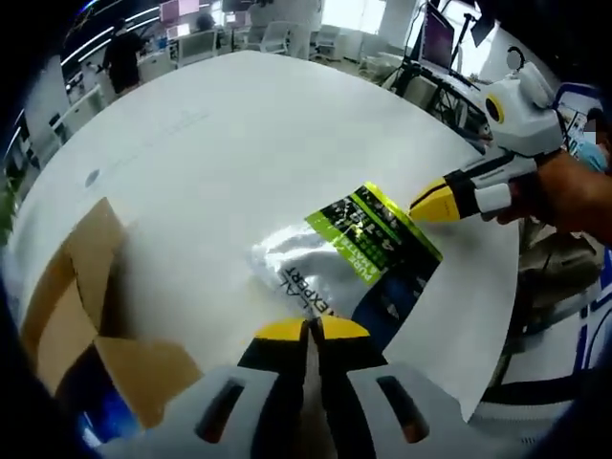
**I need the actual distance from point [401, 142] to point [387, 63], not the on-screen one. In centimetres, please. Answer in JSON.**
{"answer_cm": 199.1}

**is point [401, 142] behind point [190, 263] depth-wise
Answer in JSON.**
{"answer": true}

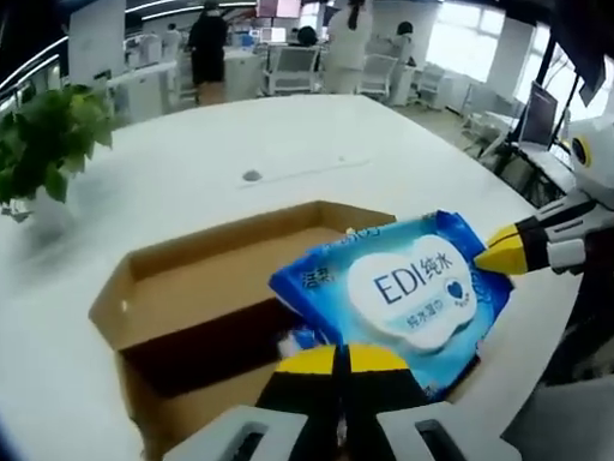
**I need the actual distance from point [536, 274] to point [348, 99], not the on-screen one. In centimetres, please. Answer in JSON.**
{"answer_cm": 99.8}

**is point [348, 99] behind point [276, 263] depth-wise
Answer in JSON.**
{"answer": true}

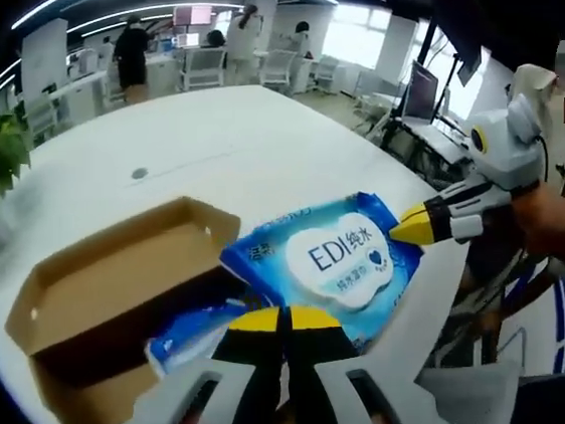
**I need the actual distance from point [288, 116] to point [324, 189], not the on-screen one. In centimetres, please. Answer in JSON.**
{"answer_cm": 40.7}

**is point [273, 87] behind point [324, 189] depth-wise
Answer in JSON.**
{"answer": true}

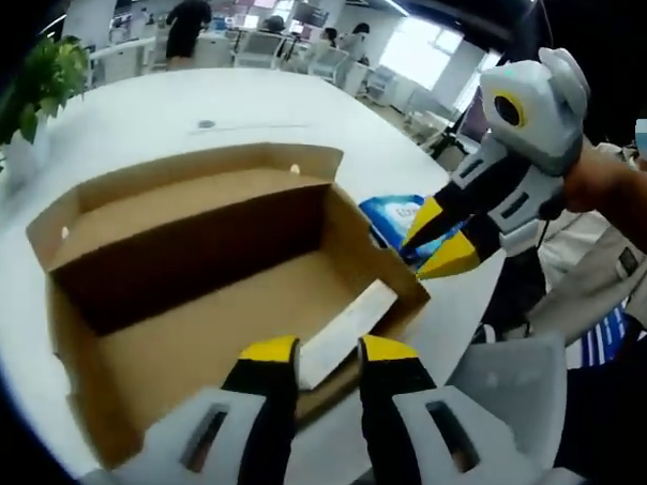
**I need the actual distance from point [371, 140] to point [144, 273], not the on-screen one. In centimetres, please. Answer in JSON.**
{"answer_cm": 60.4}

**is point [210, 214] behind point [371, 140] depth-wise
Answer in JSON.**
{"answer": false}

